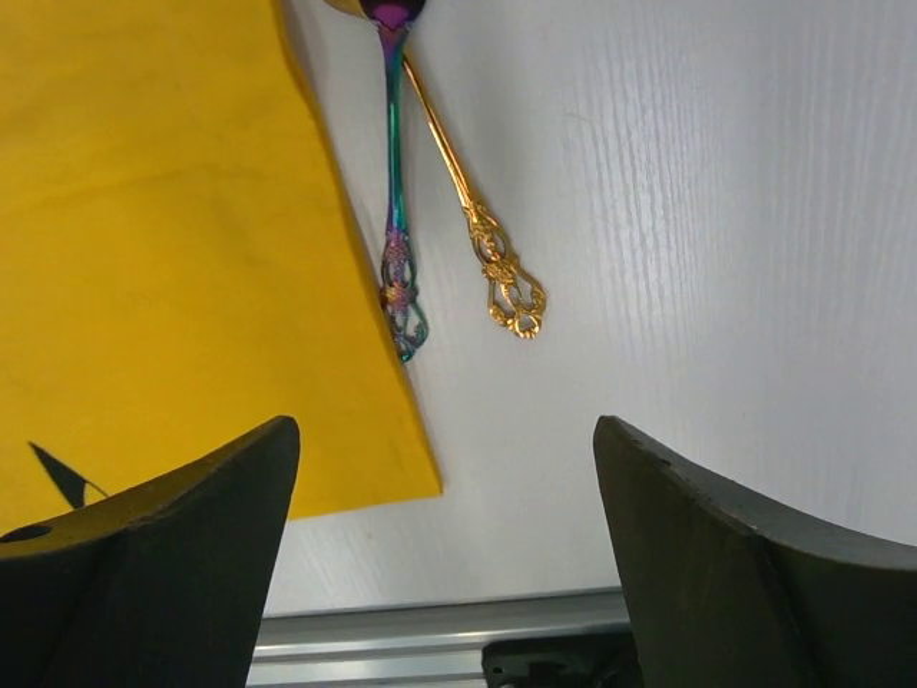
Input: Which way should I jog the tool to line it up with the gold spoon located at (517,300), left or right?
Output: Right.
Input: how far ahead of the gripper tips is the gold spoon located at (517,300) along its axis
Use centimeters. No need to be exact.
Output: Still 10 centimeters.
